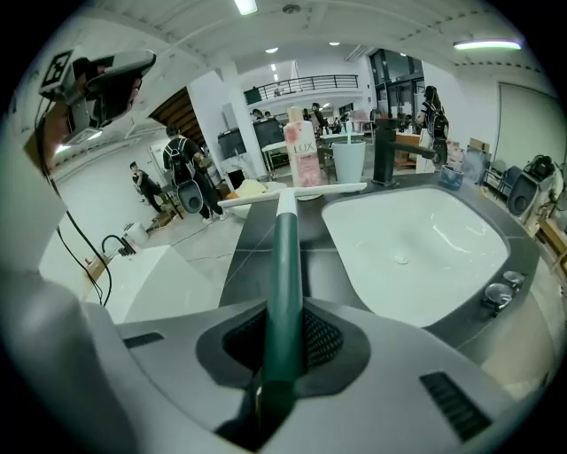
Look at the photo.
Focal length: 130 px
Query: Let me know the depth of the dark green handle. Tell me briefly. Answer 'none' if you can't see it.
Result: It's 99 millimeters away.
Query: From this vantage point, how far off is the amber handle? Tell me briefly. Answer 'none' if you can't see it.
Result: none
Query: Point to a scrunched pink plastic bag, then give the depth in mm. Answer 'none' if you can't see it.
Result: none
